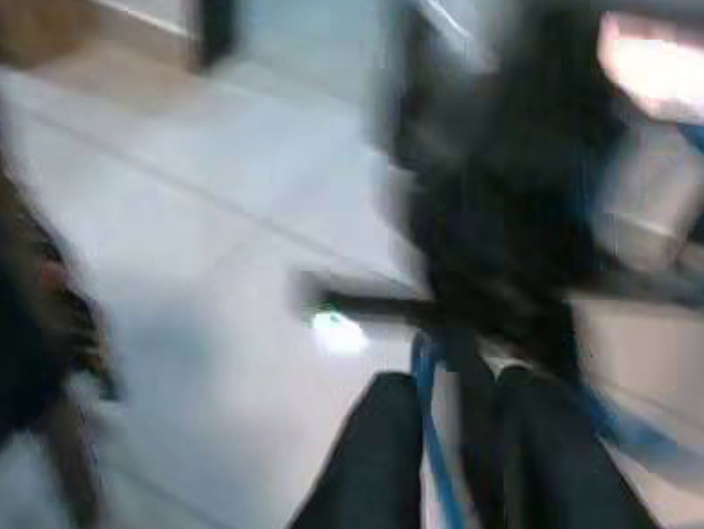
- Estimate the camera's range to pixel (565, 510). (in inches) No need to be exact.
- 3 inches
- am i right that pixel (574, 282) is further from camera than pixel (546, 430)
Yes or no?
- yes
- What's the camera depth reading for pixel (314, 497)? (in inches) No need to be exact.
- 3 inches
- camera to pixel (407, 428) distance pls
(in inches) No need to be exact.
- 3 inches
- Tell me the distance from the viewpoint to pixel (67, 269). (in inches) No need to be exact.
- 29 inches
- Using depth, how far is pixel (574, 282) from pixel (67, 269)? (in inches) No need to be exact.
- 24 inches
